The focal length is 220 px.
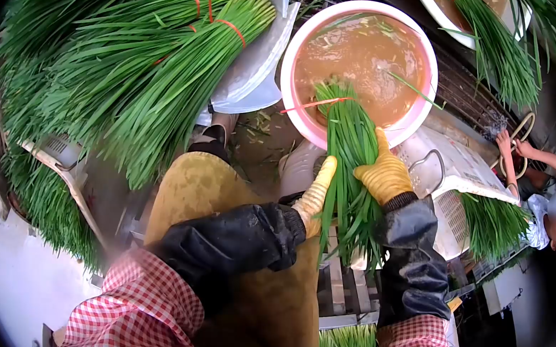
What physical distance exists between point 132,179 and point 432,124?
97.5 centimetres

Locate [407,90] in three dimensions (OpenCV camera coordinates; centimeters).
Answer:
(33.3, -21.4, 46.1)

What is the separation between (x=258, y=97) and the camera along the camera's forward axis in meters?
0.417

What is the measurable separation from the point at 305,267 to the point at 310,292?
56 mm

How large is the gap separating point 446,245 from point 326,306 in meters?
0.709

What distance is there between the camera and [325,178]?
1.087 feet

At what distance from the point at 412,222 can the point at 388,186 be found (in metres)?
0.066

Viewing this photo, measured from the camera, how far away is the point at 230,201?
402mm

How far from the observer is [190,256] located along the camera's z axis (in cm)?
22.8

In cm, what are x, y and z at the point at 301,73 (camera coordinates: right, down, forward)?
(5.1, -23.1, 46.4)

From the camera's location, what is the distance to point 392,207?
0.275m

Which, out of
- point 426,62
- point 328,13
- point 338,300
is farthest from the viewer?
point 338,300

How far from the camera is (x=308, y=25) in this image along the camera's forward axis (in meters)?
0.361

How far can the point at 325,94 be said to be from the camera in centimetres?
46.0

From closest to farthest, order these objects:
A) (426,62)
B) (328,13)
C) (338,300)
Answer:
(328,13) < (426,62) < (338,300)

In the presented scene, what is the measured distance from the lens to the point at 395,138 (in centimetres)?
49.8

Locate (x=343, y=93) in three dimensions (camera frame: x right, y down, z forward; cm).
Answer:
(14.3, -17.8, 44.7)

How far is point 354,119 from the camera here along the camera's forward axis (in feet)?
1.271

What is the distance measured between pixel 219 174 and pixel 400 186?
1.019ft

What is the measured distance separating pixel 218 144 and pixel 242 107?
0.121 meters

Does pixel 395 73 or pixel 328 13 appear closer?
pixel 328 13

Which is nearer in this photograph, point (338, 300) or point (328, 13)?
point (328, 13)
